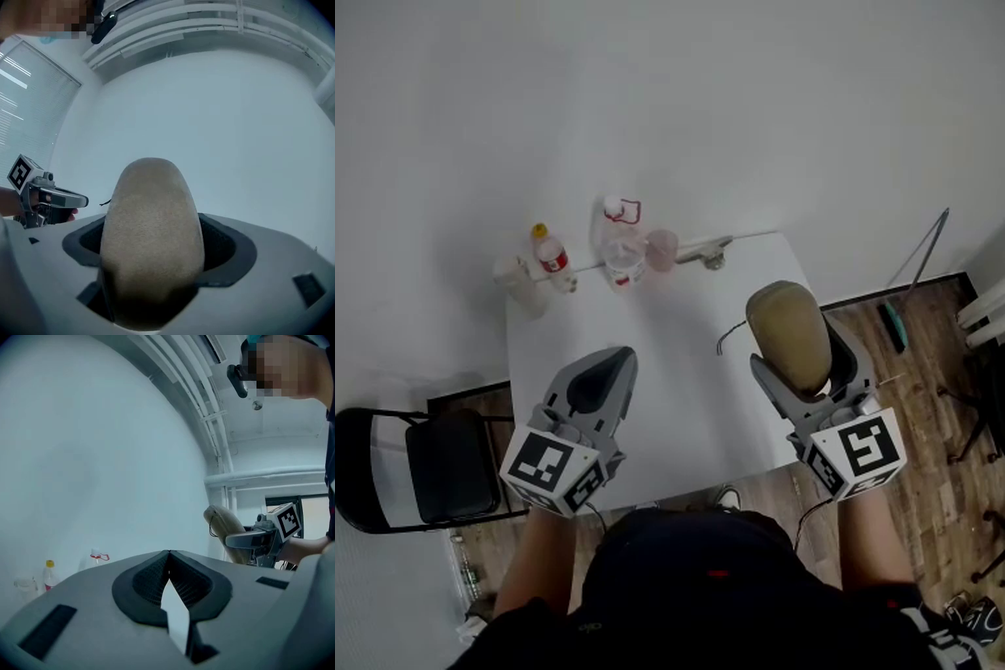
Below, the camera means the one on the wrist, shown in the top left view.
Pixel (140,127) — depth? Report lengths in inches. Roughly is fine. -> 28 in
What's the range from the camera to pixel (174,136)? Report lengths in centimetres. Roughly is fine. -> 62 cm
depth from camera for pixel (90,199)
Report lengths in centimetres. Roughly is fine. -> 70 cm
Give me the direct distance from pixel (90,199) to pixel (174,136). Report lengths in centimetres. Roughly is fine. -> 88 cm
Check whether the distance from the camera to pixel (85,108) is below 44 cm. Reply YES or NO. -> NO
